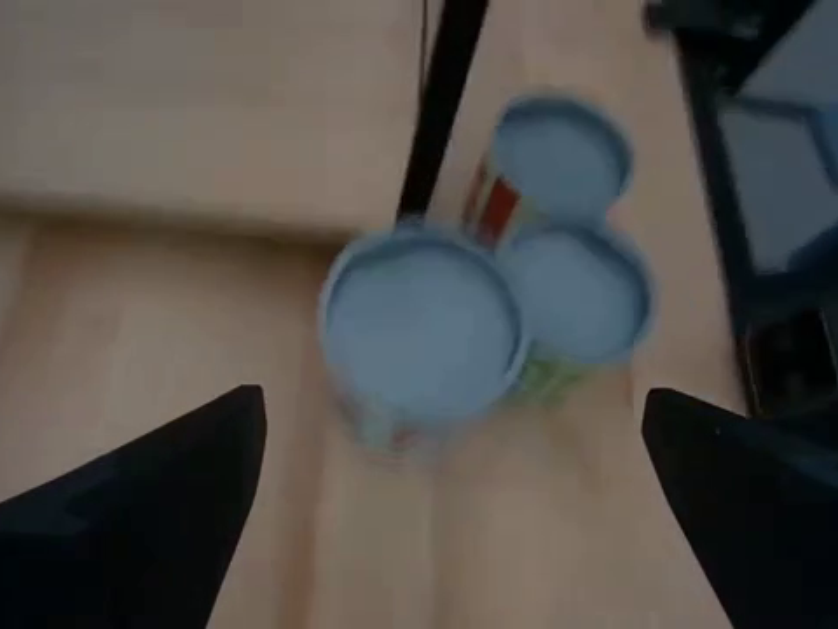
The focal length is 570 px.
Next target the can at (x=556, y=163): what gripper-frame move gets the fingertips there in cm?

5.2 centimeters right; 3.5 centimeters up; 16.3 centimeters forward

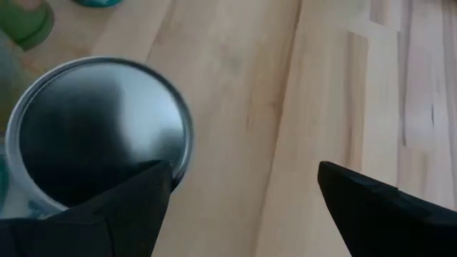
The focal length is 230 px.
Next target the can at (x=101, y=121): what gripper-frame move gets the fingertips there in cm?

6.7 centimeters left; 2.3 centimeters up; 0.1 centimeters forward

